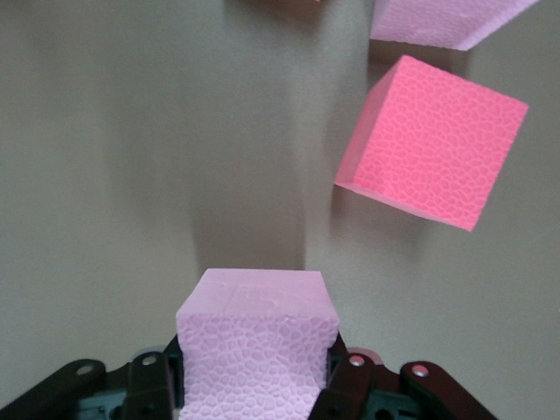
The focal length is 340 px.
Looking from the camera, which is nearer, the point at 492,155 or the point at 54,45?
the point at 492,155

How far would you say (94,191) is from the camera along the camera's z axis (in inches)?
8.40

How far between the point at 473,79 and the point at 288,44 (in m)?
0.114

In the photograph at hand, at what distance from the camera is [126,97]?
207 millimetres

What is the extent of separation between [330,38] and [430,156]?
0.103 meters

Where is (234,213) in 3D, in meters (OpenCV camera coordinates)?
(-0.030, 0.000, 0.214)

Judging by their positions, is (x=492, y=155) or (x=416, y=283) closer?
(x=492, y=155)

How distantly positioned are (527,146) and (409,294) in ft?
0.383

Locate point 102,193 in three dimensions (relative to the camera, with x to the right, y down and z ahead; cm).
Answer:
(-11.4, -1.3, 21.4)

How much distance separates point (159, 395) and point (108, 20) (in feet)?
0.700

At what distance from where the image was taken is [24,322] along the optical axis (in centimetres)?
22.3

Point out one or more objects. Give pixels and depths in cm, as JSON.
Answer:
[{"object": "red block", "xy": [433, 144], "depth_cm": 14.8}]

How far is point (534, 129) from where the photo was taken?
206mm

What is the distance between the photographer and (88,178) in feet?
0.698

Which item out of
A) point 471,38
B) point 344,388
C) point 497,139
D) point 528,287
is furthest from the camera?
point 528,287

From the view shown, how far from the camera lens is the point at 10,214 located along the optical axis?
8.49 inches

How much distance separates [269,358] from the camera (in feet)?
0.406

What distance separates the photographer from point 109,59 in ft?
0.673
